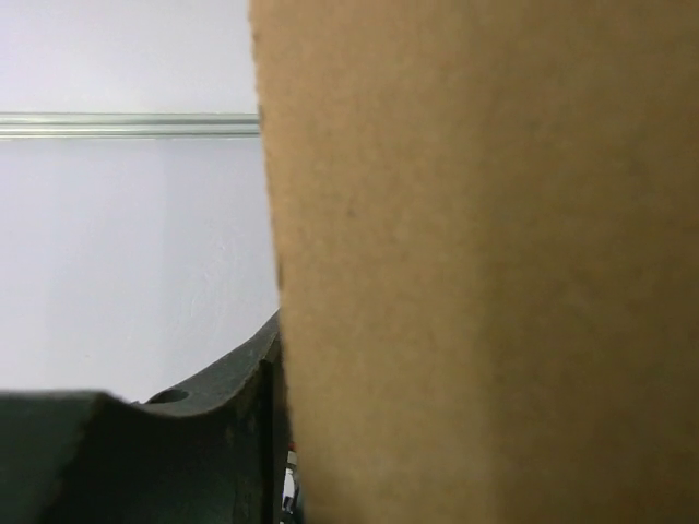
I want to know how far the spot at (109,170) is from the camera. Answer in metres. It's 0.692 metres away.
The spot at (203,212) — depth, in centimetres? About 70.2 centimetres.
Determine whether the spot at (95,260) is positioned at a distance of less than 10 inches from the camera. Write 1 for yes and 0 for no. 0
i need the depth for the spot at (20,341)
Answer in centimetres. Its depth is about 63.3 centimetres.
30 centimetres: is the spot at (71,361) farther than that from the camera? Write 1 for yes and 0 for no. 1
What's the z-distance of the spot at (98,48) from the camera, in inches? Maybe 21.2 inches.
